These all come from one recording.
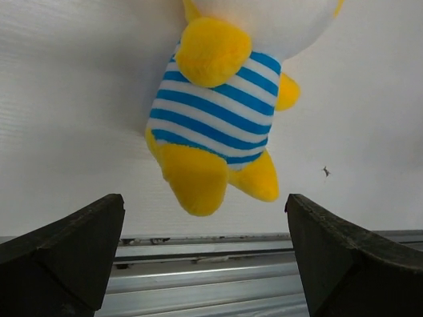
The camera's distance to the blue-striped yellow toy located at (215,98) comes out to 16 centimetres.
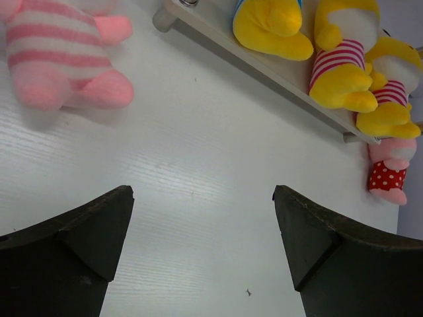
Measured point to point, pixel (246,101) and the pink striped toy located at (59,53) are 27 centimetres apart.
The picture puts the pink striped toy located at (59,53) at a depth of 20 centimetres.
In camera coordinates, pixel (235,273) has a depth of 38 centimetres.
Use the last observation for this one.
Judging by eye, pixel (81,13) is 22 centimetres from the camera.
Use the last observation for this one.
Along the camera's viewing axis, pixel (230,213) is 38 centimetres out.
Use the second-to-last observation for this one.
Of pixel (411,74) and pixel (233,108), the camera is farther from pixel (411,74).
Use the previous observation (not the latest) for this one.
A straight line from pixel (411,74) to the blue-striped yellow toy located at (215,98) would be 25 centimetres long.
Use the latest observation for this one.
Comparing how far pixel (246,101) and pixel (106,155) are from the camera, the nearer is pixel (106,155).
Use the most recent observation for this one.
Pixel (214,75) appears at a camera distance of 37 centimetres.
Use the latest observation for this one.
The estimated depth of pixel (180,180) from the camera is 33 centimetres.
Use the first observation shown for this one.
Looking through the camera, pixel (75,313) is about 10 centimetres away.
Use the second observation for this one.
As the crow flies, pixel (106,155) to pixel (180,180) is 9 centimetres.
